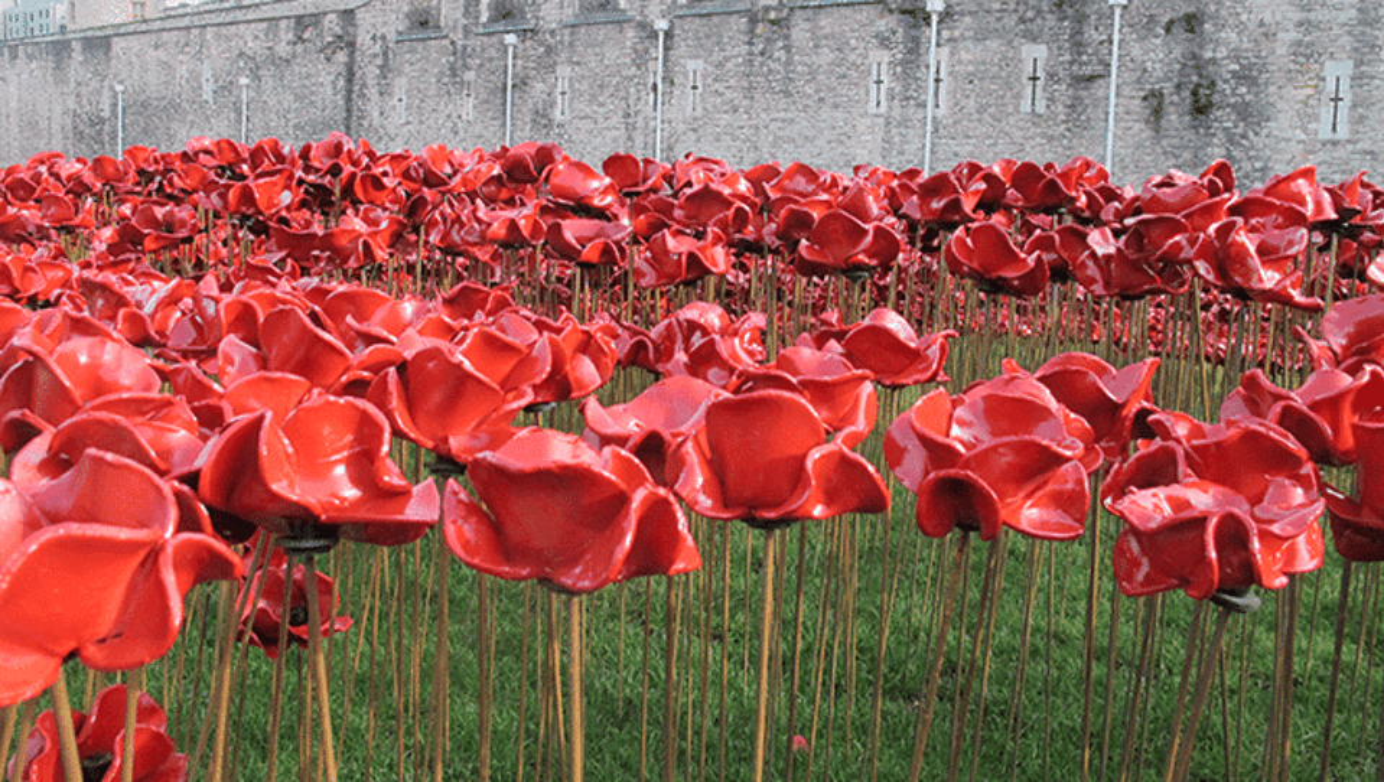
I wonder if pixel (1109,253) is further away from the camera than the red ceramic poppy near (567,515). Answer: yep
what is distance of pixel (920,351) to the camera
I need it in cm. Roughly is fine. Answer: roughly 84 centimetres
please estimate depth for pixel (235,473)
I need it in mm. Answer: roughly 753 millimetres
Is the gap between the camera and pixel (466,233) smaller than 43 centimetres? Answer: nope
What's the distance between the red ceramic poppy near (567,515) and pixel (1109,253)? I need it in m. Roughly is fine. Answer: roughly 0.38 metres
